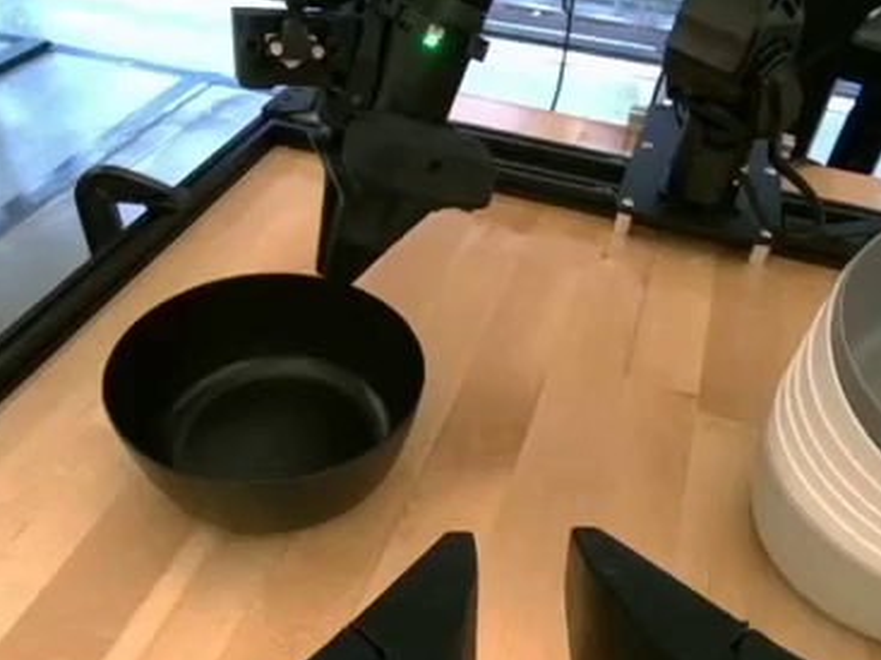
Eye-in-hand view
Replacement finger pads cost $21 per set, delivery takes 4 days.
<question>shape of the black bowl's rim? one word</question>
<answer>Round</answer>
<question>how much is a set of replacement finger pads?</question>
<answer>A set of replacement finger pads costs $21.</answer>
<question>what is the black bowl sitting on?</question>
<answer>A wooden tabletop</answer>
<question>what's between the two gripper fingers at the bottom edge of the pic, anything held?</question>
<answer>Nothing, they're empty</answer>
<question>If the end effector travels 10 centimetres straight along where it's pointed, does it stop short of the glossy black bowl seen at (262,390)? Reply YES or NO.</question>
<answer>YES</answer>
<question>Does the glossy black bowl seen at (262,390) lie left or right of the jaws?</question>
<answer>left</answer>
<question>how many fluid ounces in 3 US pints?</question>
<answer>There are 48 US fluid ounces in 3 US pints.</answer>
